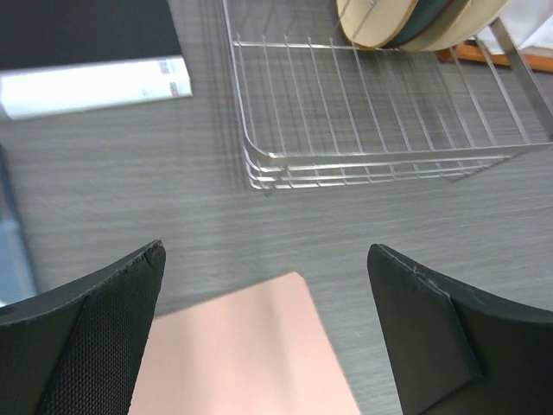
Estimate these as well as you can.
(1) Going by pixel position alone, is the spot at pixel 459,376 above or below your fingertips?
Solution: below
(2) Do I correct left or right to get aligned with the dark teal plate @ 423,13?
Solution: right
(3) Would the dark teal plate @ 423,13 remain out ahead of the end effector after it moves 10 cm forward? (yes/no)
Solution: yes
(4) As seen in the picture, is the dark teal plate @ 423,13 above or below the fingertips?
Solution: above
